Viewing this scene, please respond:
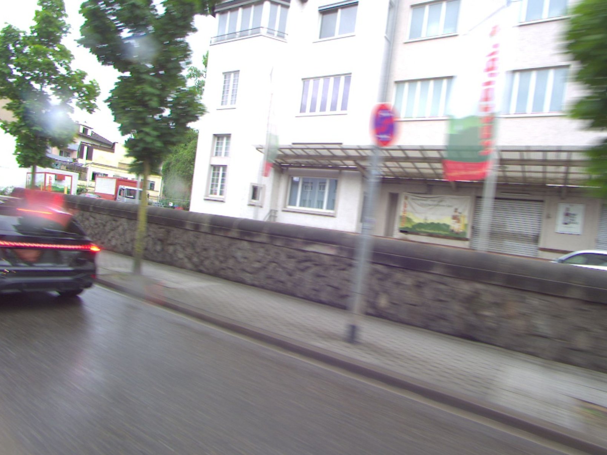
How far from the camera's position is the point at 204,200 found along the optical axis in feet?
77.5

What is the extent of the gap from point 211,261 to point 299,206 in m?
13.0

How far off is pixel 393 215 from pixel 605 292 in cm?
1617

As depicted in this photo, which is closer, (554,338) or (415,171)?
(554,338)

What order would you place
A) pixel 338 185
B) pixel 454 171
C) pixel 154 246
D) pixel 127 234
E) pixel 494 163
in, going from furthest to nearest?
pixel 338 185, pixel 127 234, pixel 154 246, pixel 454 171, pixel 494 163

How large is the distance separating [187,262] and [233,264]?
1677 millimetres

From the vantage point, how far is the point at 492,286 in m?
5.78

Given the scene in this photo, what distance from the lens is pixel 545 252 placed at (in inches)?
630

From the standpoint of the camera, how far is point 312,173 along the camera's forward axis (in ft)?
71.1

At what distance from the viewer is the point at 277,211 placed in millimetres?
22827

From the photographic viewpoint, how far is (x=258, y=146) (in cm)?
2040

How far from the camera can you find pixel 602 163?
400cm

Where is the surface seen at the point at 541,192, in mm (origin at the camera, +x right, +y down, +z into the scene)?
(10777, -1530, 16364)

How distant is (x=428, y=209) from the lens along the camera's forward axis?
19.1m

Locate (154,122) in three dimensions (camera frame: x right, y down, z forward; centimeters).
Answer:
(-316, -214, 825)

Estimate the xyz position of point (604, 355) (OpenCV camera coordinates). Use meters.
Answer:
(4.19, 1.70, 4.90)

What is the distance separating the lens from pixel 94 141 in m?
77.1

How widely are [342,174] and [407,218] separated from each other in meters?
4.22

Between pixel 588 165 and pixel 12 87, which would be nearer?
pixel 588 165

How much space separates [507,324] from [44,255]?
21.9 feet

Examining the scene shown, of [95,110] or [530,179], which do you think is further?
[530,179]

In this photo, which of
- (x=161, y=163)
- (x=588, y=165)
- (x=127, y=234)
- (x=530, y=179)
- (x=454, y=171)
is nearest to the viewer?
(x=588, y=165)

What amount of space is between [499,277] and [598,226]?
13.2 metres
